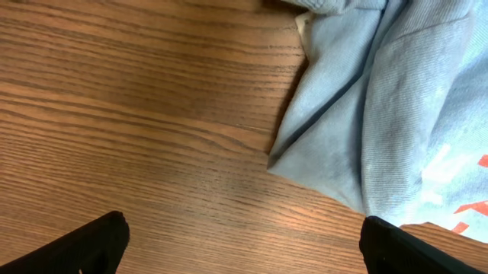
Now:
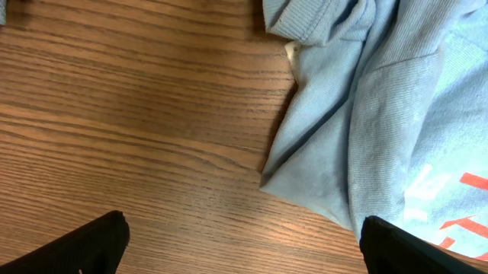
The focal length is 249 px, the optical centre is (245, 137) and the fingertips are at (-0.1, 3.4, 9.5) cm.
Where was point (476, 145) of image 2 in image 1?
out of view
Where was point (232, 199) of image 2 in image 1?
[239, 182]
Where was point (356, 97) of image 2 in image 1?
[373, 70]
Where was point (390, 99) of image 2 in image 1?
[411, 71]
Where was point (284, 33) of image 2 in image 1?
[295, 0]
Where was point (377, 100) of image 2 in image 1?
[396, 72]
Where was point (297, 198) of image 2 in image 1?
[306, 180]
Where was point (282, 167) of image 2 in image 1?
[291, 148]
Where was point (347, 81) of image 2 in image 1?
[362, 55]
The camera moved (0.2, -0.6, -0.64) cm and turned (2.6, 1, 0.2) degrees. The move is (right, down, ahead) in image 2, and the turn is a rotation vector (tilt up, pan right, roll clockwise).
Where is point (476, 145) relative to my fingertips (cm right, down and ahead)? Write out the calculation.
Match in image 1: out of view, so can't triangulate
Estimated depth: about 14.3 cm
Right of the camera: about 13.5 cm
Down from the camera: about 0.5 cm
Offset = (right, down, depth) - fingertips = (13.5, 0.5, 14.3) - (-0.1, 3.4, 9.5) = (13.6, -2.9, 4.8) cm
If I closed now, would that point be between the fingertips? no
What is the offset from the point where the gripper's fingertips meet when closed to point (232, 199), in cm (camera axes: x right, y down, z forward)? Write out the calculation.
Match in image 1: (239, 182)
Lens distortion: small
Without the rotation = (239, 182) rotated by (-2.6, -1, -0.2) degrees = (235, 194)
Parallax in y = 194 - 199 = -5 px, too small to triangulate
Estimated depth: about 18.1 cm
Right of the camera = (x - centre x) * depth / focal length = (232 - 245) * 18.1 / 249 = -0.9 cm
Down from the camera = (y - centre y) * depth / focal length = (199 - 137) * 18.1 / 249 = 4.5 cm
Offset = (right, down, depth) - fingertips = (-0.9, 4.5, 18.1) - (-0.1, 3.4, 9.5) = (-0.8, 1.1, 8.6) cm
If I closed now, would that point be between the fingertips? no
